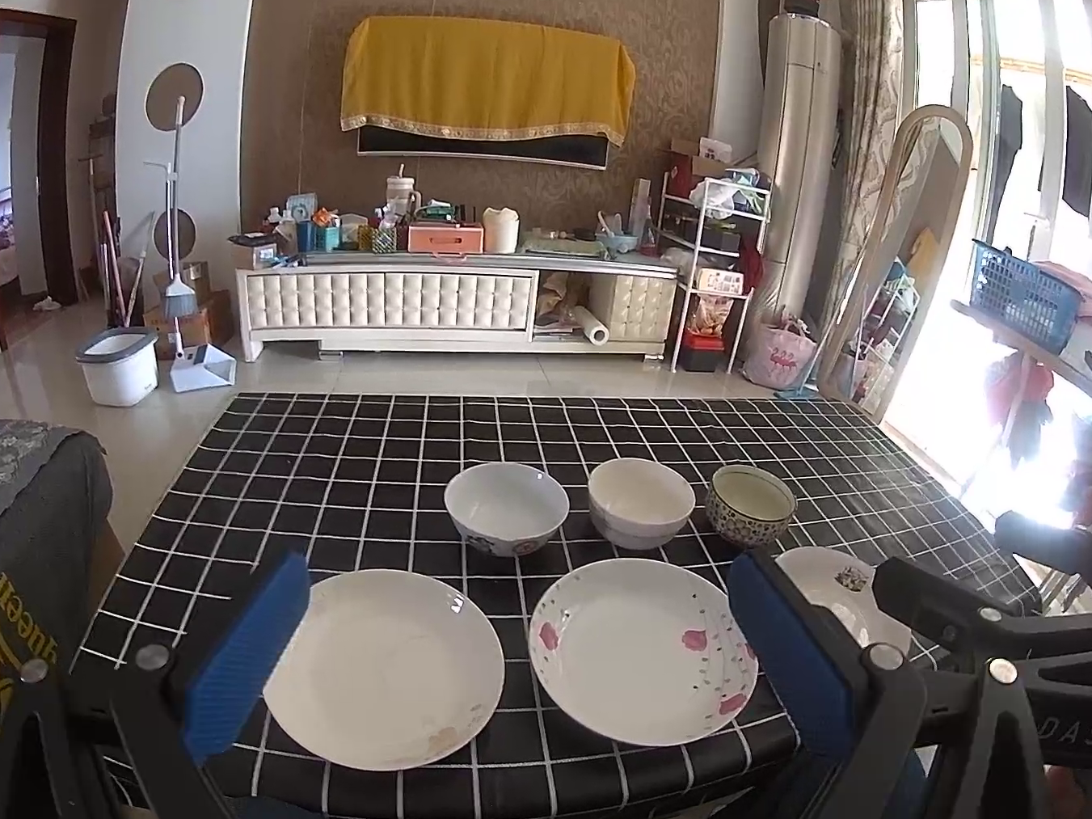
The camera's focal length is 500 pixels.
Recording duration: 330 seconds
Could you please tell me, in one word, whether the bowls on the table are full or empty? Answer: Empty
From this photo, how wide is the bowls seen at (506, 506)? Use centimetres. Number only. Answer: 11.6
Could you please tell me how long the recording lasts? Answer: 330 seconds
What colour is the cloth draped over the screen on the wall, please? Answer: Golden yellow
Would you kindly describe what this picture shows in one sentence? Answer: Three bowls and three plates sit on a table with a checked cloth in a living room, with gripper jaws in the foreground and a long cabinet against the far wall.
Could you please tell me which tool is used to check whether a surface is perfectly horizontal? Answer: A spirit level
